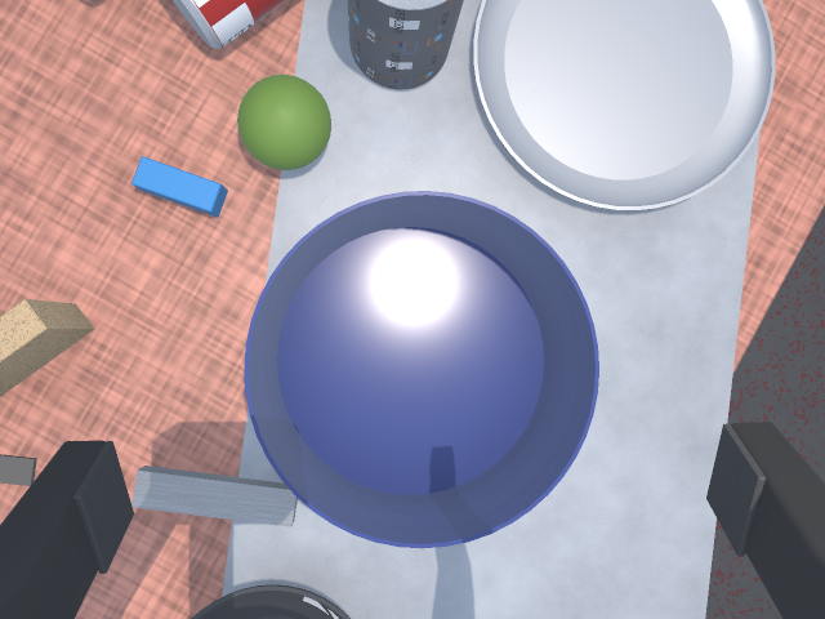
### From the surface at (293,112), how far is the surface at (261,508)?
24.0 cm

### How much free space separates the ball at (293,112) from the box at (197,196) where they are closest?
2.6 cm

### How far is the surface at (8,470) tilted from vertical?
90 deg

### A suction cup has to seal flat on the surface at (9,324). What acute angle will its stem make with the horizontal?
90 deg

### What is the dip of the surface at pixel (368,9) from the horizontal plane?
90 deg

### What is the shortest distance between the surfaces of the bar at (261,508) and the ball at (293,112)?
19.6 cm

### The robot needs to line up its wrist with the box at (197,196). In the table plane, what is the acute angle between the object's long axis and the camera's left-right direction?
19 deg

